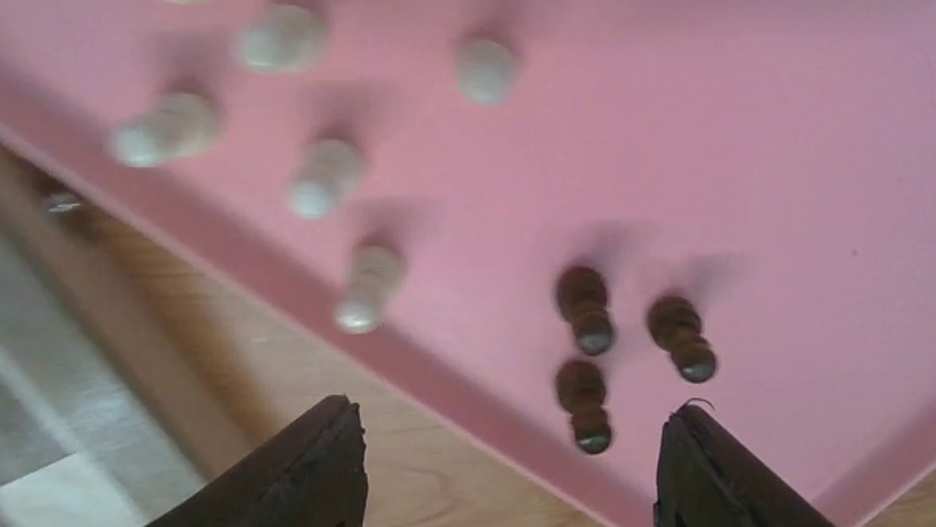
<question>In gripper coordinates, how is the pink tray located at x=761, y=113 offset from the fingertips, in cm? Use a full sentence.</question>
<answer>Getting the fingertips onto the pink tray requires moving 6.4 centimetres right, 2.5 centimetres up and 9.2 centimetres forward.</answer>
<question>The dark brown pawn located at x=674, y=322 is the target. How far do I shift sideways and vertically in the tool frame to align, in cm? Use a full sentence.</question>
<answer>In the tool frame, pointing the fingers straight at the dark brown pawn located at x=674, y=322 calls for a shift of 4.4 centimetres right and 3.1 centimetres down.</answer>
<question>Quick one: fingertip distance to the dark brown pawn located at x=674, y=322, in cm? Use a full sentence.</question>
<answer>The gap between the jaw tips and the dark brown pawn located at x=674, y=322 is about 9.2 centimetres.</answer>
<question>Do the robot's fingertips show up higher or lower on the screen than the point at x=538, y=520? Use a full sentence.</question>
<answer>The robot's fingertips are higher in the frame.</answer>
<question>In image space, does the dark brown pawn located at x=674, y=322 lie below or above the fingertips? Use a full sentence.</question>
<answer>The dark brown pawn located at x=674, y=322 appears above the fingertips in the shot.</answer>
